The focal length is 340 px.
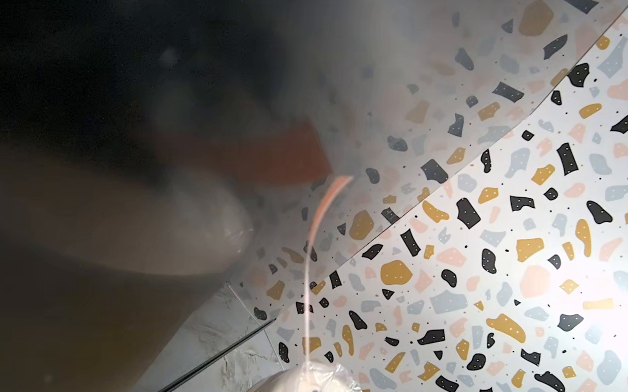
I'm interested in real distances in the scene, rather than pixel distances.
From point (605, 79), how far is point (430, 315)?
508 millimetres

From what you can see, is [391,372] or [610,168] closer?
[610,168]

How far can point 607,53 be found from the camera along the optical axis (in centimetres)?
60.3

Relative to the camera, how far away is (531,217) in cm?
65.0

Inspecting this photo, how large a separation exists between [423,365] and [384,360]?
8.3 centimetres

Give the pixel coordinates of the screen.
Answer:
(44,38)

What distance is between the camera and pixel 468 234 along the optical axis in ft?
2.242

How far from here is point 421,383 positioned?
70.7 centimetres

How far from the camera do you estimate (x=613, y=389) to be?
0.609 metres

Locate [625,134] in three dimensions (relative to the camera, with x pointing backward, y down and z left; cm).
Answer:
(-60.0, -9.8, -54.2)

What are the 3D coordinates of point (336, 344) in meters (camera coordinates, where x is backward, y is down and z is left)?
(-0.755, 0.322, -0.051)

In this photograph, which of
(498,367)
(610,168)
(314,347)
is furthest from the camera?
(314,347)

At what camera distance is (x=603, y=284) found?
0.615 metres

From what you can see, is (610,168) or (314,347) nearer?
(610,168)

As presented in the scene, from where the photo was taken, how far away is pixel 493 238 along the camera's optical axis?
0.671m

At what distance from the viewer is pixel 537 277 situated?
649 mm

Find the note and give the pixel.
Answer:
(319, 220)

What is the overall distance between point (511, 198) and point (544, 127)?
0.132m

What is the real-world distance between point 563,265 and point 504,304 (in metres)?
0.125
